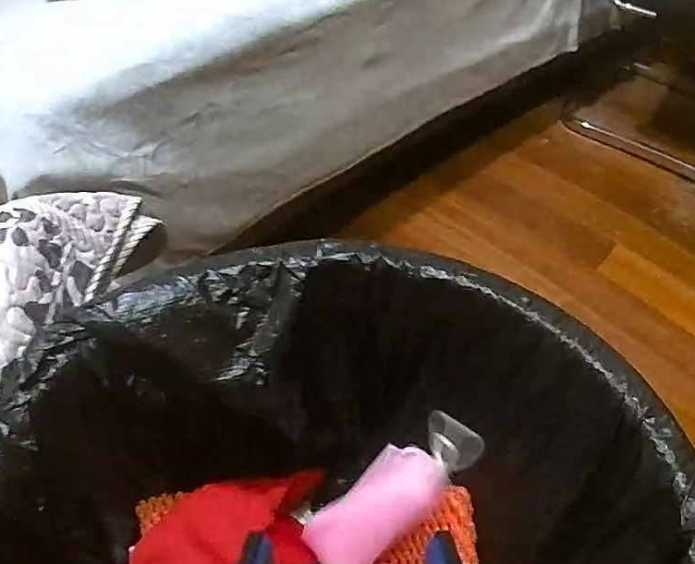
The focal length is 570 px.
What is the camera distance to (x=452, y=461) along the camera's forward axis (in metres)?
0.287

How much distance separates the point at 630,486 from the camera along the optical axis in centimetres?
20.6

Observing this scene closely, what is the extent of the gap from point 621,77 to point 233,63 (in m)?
1.249

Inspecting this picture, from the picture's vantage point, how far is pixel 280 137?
84.7 cm

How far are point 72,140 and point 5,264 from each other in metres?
0.322

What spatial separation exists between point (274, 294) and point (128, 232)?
249mm

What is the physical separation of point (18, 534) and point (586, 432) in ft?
0.879

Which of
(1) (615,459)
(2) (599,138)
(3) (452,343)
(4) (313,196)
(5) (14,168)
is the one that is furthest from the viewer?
(2) (599,138)

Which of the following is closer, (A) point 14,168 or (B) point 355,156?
(A) point 14,168

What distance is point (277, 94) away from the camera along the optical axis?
0.812 m

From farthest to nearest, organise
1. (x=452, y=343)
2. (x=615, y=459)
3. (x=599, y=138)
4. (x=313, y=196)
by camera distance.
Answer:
(x=599, y=138), (x=313, y=196), (x=452, y=343), (x=615, y=459)

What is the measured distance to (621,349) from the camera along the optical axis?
0.837 metres

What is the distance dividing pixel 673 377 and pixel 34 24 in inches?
56.74

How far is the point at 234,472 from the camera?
0.309 m

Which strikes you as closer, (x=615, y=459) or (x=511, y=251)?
(x=615, y=459)

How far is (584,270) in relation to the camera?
3.164 feet

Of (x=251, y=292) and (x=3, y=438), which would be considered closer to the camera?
(x=3, y=438)

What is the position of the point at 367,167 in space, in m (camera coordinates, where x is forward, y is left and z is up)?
(1.001, -0.035, 0.206)

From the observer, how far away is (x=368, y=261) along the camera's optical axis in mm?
284

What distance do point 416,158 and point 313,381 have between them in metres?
0.920

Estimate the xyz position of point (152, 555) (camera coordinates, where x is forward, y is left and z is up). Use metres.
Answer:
(0.258, 0.103, -0.138)

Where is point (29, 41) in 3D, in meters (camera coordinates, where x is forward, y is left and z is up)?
(0.940, 0.619, 0.523)

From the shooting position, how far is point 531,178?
1153mm
